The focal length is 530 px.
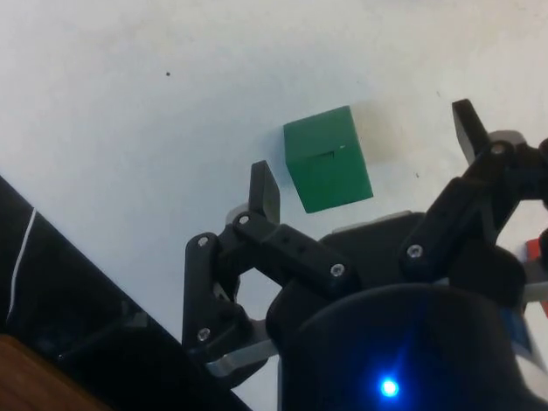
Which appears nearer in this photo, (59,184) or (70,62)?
(70,62)

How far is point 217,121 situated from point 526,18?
0.712 ft

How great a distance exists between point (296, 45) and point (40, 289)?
3.371 feet

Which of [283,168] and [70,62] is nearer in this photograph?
[70,62]

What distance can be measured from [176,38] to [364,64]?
4.99 inches

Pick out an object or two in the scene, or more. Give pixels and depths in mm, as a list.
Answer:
- green block [327,159]: 354 mm

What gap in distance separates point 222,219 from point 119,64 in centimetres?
15.0

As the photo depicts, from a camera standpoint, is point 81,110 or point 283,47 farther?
point 81,110

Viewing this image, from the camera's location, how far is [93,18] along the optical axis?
0.345 m

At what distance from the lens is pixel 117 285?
50.5 cm

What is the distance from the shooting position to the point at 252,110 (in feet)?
1.267

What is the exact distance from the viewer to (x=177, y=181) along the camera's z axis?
1.399 ft

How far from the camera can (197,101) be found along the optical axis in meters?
0.382

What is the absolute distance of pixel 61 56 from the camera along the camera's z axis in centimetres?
36.0

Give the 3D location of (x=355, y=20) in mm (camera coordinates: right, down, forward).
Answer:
(52, -119, 346)

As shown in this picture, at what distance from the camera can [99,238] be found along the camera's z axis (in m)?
0.466

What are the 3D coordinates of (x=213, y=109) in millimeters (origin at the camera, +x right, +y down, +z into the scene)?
(-44, -69, 386)

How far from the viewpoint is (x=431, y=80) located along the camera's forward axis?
372 mm
